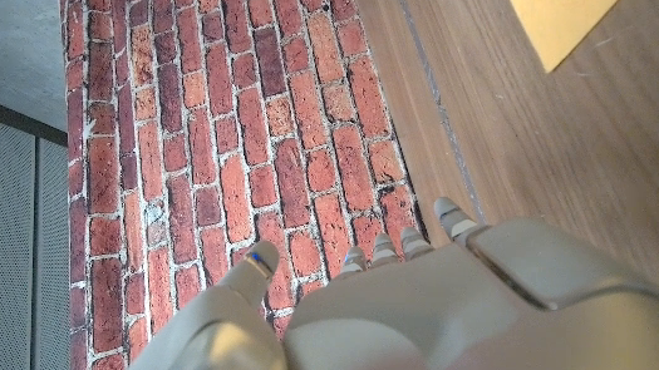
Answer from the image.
Q1. Determine the distance from the point at [155, 94] to the sheet near [566, 11]. Answer in centimetres. Round it. Say it as you would aloud.
A1. eighty-six centimetres

Q2. closer to camera: the sheet near [566, 11] or the point at [477, 166]?
A2. the sheet near [566, 11]

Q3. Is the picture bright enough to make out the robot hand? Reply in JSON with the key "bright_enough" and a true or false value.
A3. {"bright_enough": true}

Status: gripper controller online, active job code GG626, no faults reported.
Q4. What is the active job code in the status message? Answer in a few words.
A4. GG626

Q5. In terms of distance from the camera, does the point at [613, 233] exceed the point at [33, 262]? Yes or no?
A5. no

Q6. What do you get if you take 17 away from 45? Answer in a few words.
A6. 28

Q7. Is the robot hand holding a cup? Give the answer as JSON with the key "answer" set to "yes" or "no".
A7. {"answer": "no"}

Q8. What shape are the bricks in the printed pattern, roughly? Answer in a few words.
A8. Roughly rectangular

